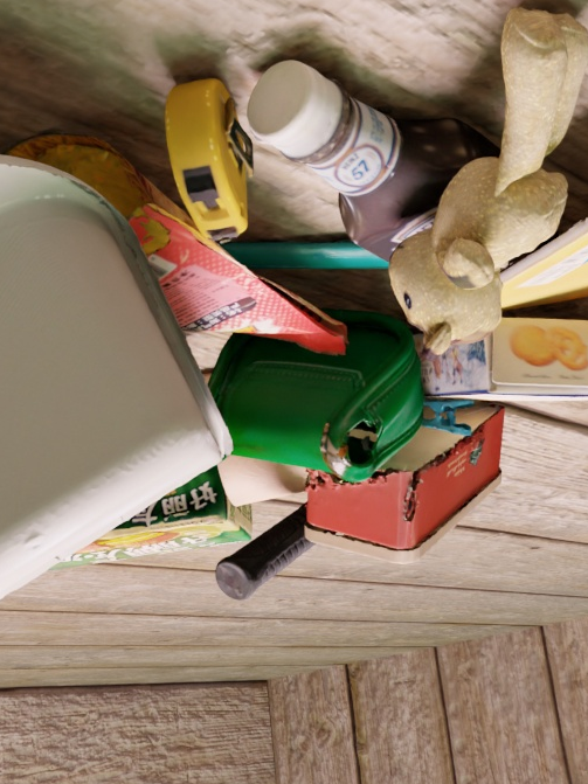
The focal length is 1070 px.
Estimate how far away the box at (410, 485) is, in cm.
74.6
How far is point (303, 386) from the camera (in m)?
0.612
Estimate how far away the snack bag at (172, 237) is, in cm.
55.6
